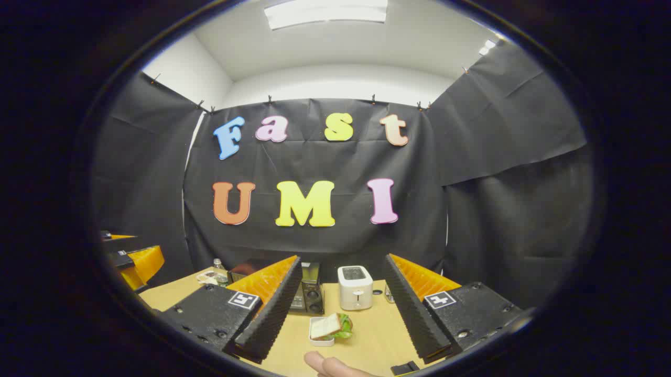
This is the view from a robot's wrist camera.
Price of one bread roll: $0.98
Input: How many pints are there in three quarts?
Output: There are six pints in three quarts.
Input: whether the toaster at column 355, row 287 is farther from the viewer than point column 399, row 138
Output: No
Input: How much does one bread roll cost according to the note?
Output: One bread roll costs $0.98.
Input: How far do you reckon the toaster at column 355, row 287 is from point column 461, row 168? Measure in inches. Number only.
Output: 34.9
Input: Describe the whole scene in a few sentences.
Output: A wide-angle view shows a light wood-coloured table with a white appliance, a dark device and a sandwich-like item on it. Black gripper jaws with orange parts reach in from both sides, and a bit of a person's hand shows at the bottom. Behind the table, large colourful letters hang on black cloth under a white ceiling.
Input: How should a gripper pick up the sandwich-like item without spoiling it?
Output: Close the jaws gently on its sides and keep it level so that the layers don't get crushed or slide apart.
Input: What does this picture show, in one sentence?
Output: It shows a gripper facing a tabletop with a few objects on it, in front of a black curtain decorated with colourful letters.
